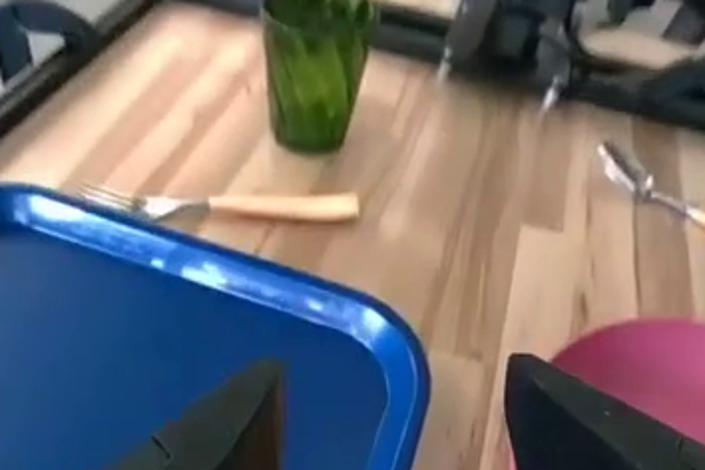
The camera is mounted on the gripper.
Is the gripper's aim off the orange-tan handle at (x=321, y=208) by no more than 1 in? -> no
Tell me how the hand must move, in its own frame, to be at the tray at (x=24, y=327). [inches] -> left by 8.1; down by 4.3; forward by 10.2
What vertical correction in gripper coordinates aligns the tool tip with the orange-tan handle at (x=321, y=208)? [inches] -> down by 2.4
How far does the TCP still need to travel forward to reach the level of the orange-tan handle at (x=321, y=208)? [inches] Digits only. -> 14.6
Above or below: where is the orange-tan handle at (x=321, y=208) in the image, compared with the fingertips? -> above
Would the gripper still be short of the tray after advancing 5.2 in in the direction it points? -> yes
